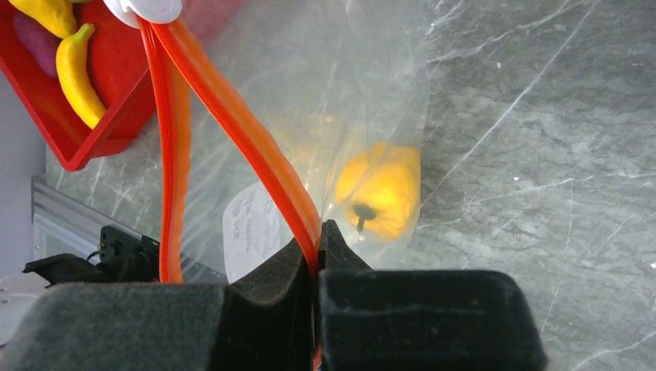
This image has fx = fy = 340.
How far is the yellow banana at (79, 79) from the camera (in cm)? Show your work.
True span ≈ 12.6 cm
Edge pixels: (73, 35), (86, 124)
Span in pixels = √((86 − 73)² + (124 − 35)²) = 90 px
Distance from the camera = focal length × true span ÷ span in pixels = 340 × 12.6 ÷ 90 = 47.6 cm
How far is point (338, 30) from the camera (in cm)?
36.0
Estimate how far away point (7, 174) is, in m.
0.573
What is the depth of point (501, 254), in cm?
33.7
